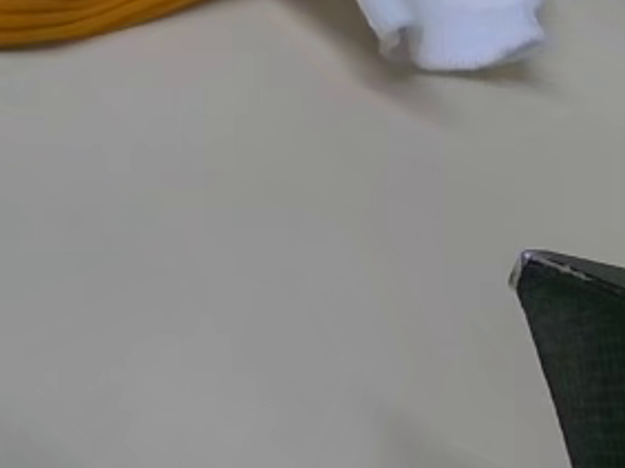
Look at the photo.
Looking at the point at <608, 378> and the point at <142, 25>, the one further back is the point at <142, 25>.
In camera coordinates, the point at <102, 126> has a depth of 18 cm.
Of the point at <93, 131> and the point at <535, 54>, the one farther from the camera is the point at <535, 54>.
Along the camera's viewing axis, the point at <358, 102> is 21 cm out.
